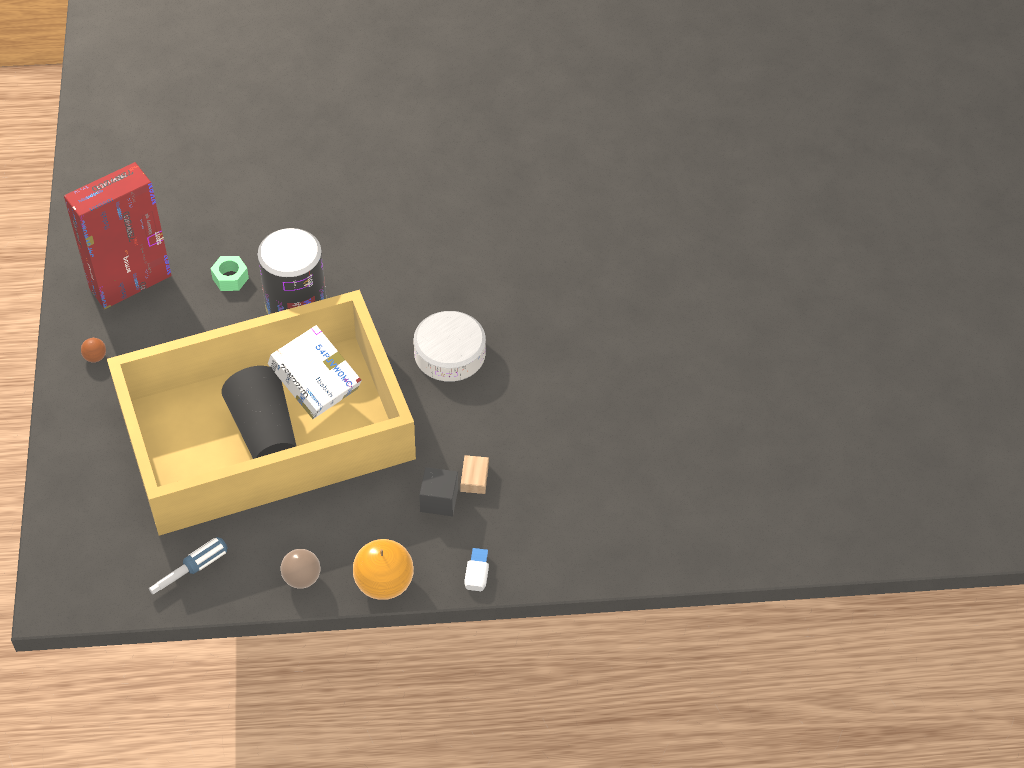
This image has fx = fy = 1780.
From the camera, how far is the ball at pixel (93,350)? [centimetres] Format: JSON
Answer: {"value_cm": 208}
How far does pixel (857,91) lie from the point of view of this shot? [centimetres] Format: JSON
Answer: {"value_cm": 239}
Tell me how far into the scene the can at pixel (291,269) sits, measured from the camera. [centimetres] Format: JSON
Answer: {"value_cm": 205}
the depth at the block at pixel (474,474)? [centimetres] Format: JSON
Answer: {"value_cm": 200}
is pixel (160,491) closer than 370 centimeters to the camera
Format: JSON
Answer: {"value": true}
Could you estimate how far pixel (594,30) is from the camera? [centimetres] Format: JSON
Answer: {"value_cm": 245}
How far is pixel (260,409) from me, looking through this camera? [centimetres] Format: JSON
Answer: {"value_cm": 199}
